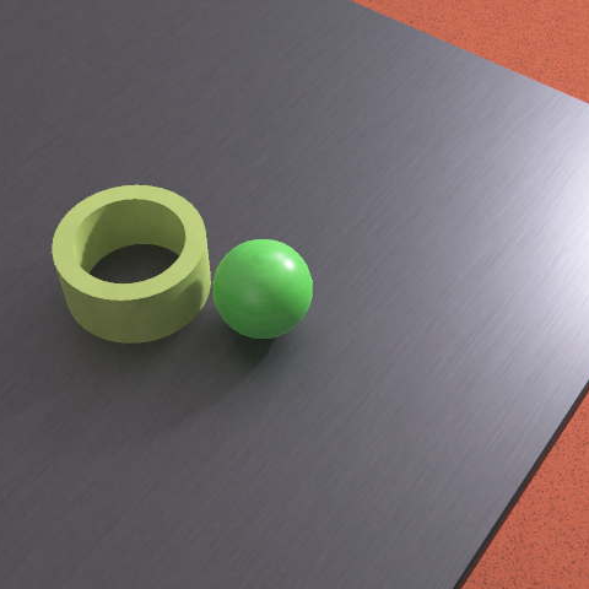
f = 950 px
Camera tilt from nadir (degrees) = 38
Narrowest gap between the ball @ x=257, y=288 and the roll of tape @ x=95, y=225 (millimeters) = 10
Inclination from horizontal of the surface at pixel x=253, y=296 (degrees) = 48
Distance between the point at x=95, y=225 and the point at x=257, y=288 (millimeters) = 141
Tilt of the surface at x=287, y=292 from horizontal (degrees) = 51
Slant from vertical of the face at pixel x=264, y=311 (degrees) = 26
